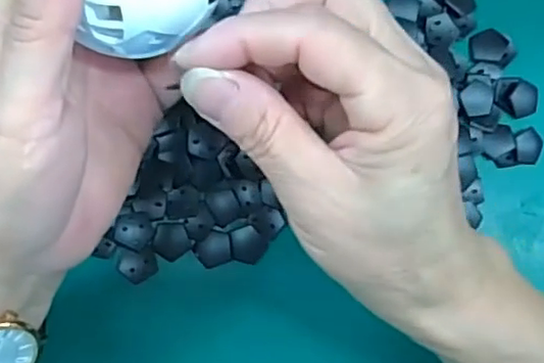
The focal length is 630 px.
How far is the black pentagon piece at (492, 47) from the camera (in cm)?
33.1
